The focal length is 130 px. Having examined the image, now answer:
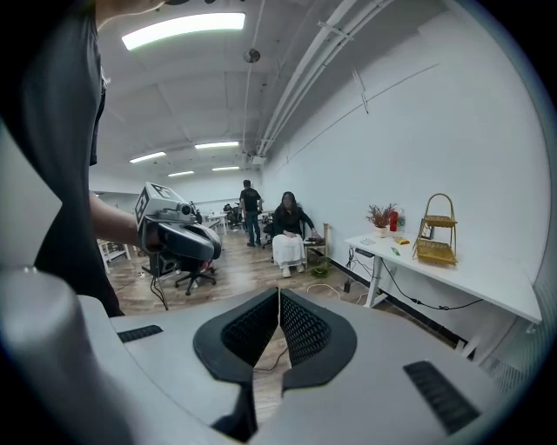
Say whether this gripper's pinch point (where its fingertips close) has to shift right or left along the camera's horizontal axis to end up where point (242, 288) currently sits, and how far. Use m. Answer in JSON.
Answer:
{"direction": "left", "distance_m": 0.471}

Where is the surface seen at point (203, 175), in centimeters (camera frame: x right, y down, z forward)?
(-320.5, -202.2, 491.4)

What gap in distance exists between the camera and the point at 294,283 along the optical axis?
162.3cm

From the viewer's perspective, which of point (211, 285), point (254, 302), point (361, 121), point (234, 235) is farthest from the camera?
point (234, 235)

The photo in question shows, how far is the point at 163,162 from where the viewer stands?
147.74 inches

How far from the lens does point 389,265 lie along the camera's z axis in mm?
1050

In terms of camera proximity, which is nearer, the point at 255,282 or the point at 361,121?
the point at 361,121

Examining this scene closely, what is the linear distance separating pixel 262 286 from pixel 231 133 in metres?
3.950

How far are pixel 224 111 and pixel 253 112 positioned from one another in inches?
28.04

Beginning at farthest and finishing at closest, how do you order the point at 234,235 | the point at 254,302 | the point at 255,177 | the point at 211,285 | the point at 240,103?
the point at 255,177 → the point at 234,235 → the point at 240,103 → the point at 211,285 → the point at 254,302

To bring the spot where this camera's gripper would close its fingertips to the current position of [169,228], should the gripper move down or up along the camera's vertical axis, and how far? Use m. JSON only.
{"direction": "up", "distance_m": 0.045}

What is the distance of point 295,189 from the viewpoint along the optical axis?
10.008ft

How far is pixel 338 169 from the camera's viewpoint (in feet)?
5.468

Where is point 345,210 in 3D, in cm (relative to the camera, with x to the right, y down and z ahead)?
(89.4, -16.2, 164.1)

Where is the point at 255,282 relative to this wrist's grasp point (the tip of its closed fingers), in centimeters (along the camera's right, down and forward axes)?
(-32.1, 76.9, 160.5)

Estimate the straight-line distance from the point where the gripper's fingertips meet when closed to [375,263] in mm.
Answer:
1073

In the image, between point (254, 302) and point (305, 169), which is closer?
point (254, 302)

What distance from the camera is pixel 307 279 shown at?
168.8 cm

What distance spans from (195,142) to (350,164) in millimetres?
4233

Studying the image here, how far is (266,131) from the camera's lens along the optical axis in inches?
105.36

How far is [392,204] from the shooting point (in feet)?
3.299

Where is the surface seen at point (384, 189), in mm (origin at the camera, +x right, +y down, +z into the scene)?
(1039, -335, 1073)

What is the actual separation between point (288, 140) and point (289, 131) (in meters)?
0.217

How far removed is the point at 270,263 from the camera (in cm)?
222.6

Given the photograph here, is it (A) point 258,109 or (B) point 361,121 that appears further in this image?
(A) point 258,109

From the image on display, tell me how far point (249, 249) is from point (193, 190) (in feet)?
13.215

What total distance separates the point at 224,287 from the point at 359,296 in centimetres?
166.6
